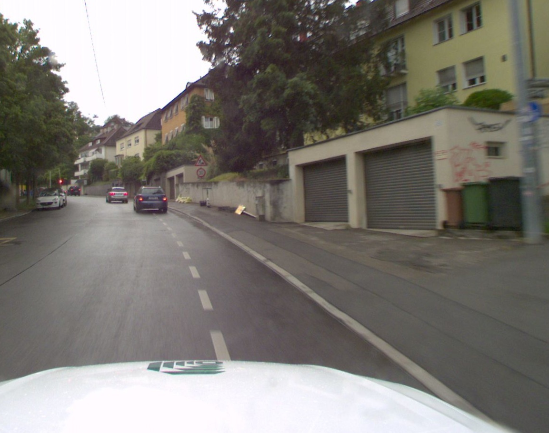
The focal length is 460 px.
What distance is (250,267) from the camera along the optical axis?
872cm

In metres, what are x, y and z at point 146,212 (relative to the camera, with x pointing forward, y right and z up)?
(24.04, -6.93, 0.21)

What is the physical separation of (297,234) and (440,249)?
450 cm

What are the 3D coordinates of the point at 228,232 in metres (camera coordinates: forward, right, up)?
(14.53, -1.52, -0.48)

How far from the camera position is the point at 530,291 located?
6.63 m

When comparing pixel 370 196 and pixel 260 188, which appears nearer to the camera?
pixel 370 196

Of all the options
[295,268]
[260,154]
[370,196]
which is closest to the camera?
[295,268]

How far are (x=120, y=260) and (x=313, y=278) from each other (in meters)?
4.00

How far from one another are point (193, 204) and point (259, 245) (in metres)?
19.8

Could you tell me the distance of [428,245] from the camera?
33.8 feet

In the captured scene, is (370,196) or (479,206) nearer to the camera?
(479,206)

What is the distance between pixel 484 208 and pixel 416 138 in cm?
297

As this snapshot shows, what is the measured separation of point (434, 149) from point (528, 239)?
3.55 metres

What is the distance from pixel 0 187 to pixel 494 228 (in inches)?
1729

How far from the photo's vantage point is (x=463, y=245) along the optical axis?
9957mm

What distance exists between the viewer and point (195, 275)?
7879mm

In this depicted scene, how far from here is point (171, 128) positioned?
60.5 meters

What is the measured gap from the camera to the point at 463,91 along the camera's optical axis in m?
25.9

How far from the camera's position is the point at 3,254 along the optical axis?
9.63 meters

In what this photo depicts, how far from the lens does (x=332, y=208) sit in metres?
16.1

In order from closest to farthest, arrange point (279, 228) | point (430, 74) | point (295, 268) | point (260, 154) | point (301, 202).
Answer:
point (295, 268) < point (279, 228) < point (301, 202) < point (260, 154) < point (430, 74)

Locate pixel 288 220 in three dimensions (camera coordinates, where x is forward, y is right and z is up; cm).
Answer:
(1768, 38, -14)

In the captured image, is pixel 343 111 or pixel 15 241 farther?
pixel 343 111
